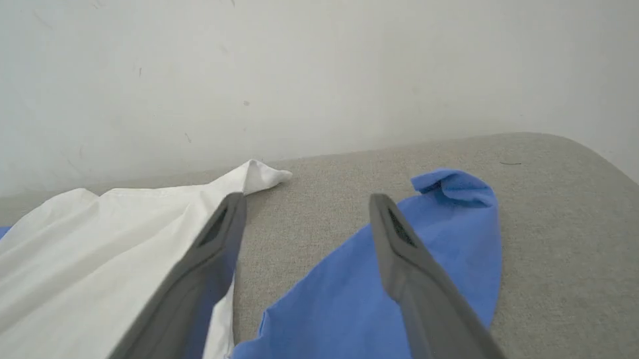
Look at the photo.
**Question:** Give the 3D distance separating the spot at (x=122, y=303) and the spot at (x=624, y=215). Roughly is fine.
**Answer:** 45 centimetres

**Question:** What's the range from the camera to the spot at (x=122, y=303)? Roughly is fine.
**Answer:** 27 centimetres

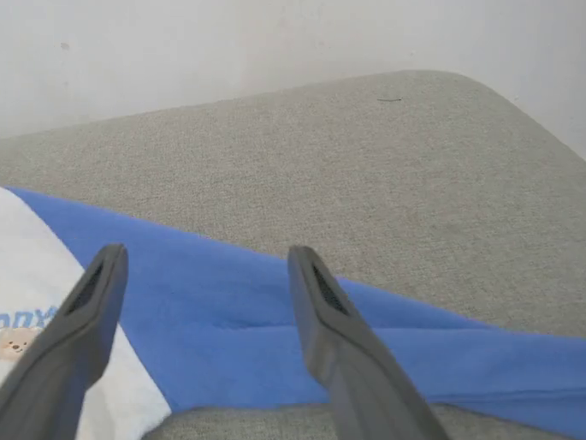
**Question:** Give the 3D distance separating the spot at (x=421, y=14) and the spot at (x=502, y=192). Roughly is fine.
**Answer:** 34 centimetres

**Question:** What's the range from the camera to the spot at (x=282, y=211)? Roughly is fine.
**Answer:** 29 centimetres

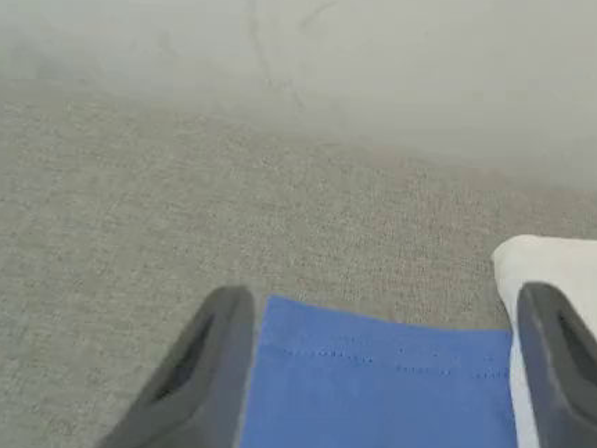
**Question:** Give the 3D distance separating the spot at (x=110, y=46) and the spot at (x=438, y=89). Roughly is fine.
**Answer:** 22 centimetres

**Question:** What's the range from the camera to the spot at (x=340, y=273)? Roughly is fine.
**Answer:** 28 centimetres

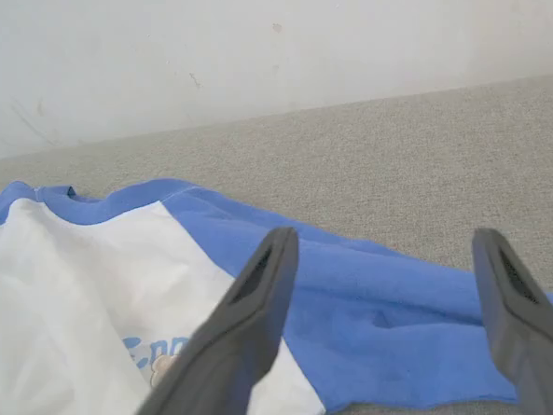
**Question:** Give the 3D distance separating the spot at (x=365, y=111) and the spot at (x=138, y=110). Roughly is fine.
**Answer:** 36 centimetres

**Question:** What's the range from the camera to the spot at (x=376, y=175)? Roughly is fine.
**Answer:** 32 centimetres

